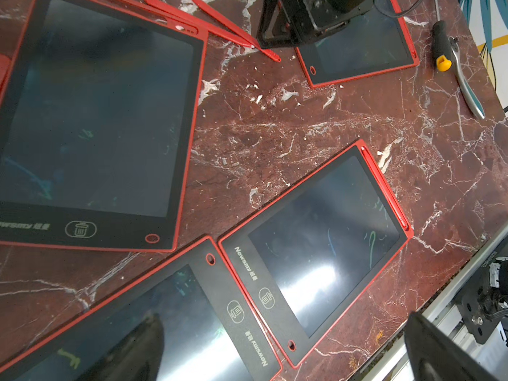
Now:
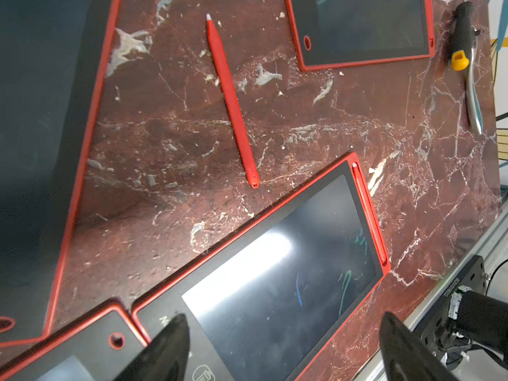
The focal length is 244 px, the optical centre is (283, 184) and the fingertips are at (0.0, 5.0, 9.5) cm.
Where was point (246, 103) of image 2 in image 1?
[276, 112]
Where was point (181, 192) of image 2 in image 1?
[241, 168]
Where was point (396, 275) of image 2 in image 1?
[422, 242]
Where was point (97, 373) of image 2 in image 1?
[201, 279]
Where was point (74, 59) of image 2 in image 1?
[184, 97]
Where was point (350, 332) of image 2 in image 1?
[385, 287]
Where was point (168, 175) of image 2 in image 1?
[233, 158]
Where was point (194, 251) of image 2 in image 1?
[252, 207]
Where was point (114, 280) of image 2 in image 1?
[207, 221]
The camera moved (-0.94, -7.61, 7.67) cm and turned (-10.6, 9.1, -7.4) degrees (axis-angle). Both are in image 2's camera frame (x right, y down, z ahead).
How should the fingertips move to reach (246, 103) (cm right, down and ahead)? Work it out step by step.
Same point in image 1: (276, 112)
Lens distortion: small
With the camera's turn undone = (276, 112) rotated by (10.6, -9.1, 7.4) degrees = (248, 55)
Parallax in y = 55 - 103 = -48 px
Pixels from centre = 55 - 184 = -129 px
Depth = (focal length * move down - pixels from centre * move ahead) / parallax = (244 * (-7.61) - (-129) * 7.67) / (-48) = (-1856.84 - (-989.43)) / (-48) = -867.41 / (-48) = 18.1 cm
Right of the camera ≈ -2.7 cm
Down from the camera ≈ -5.6 cm
From the fingertips = (right, down, depth) - fingertips = (-2.7, -5.6, 18.1) - (0.0, 5.0, 9.5) = (-2.7, -10.6, 8.6) cm
Is that point where the fingertips would close? no
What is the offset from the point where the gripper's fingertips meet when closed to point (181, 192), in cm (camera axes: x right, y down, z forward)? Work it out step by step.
Same point in image 1: (241, 168)
Lens distortion: small
With the camera's turn undone = (241, 168) rotated by (10.6, -9.1, 7.4) degrees = (203, 112)
Parallax in y = 112 - 192 = -80 px
Pixels from centre = 112 - 184 = -72 px
Depth = (focal length * move down - pixels from centre * move ahead) / parallax = (244 * (-7.61) - (-72) * 7.67) / (-80) = (-1856.84 - (-552.24)) / (-80) = -1304.6 / (-80) = 16.3 cm
Right of the camera = (x - centre x) * depth / focal length = (181 - 283) * 16.3 / 244 = -6.8 cm
Down from the camera = (y - centre y) * depth / focal length = (192 - 184) * 16.3 / 244 = 0.5 cm
From the fingertips = (right, down, depth) - fingertips = (-6.8, 0.5, 16.3) - (0.0, 5.0, 9.5) = (-6.8, -4.5, 6.8) cm
Is that point where the fingertips would close? no
